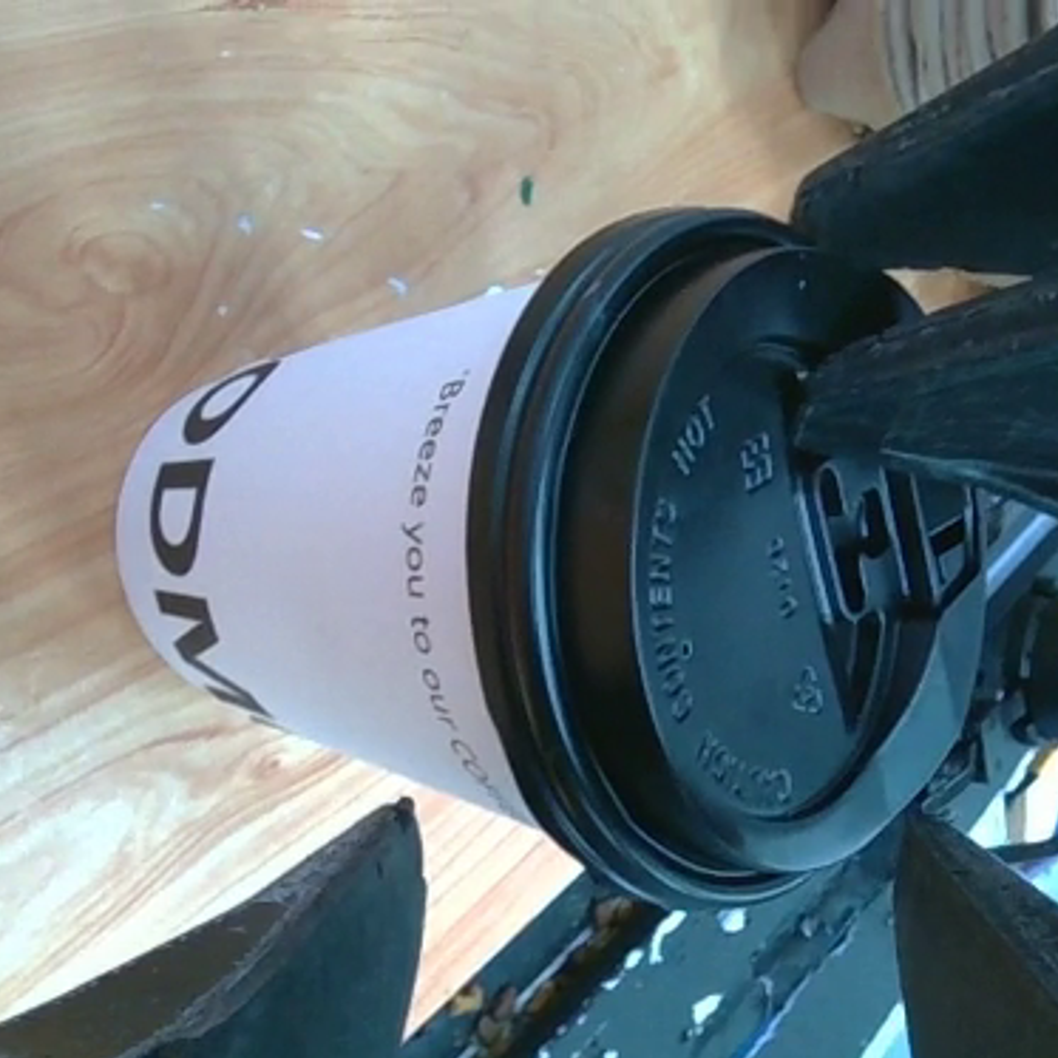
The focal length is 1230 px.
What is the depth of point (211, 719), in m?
0.22
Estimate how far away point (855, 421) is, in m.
0.15
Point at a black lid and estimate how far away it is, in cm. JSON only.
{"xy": [724, 616], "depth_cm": 14.4}
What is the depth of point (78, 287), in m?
0.20
